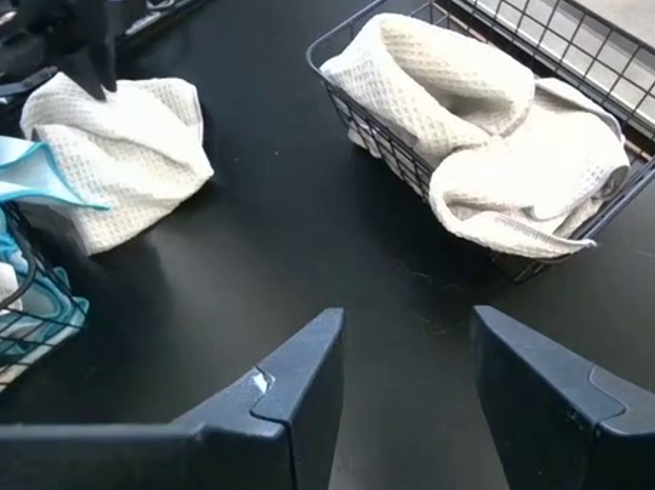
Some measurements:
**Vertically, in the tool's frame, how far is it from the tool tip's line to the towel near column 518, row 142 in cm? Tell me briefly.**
Estimate: 0.6 cm up.

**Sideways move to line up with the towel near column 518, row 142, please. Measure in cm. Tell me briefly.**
Looks like 10.7 cm to the right.

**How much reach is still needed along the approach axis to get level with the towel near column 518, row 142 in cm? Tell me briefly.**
Around 29.7 cm forward.

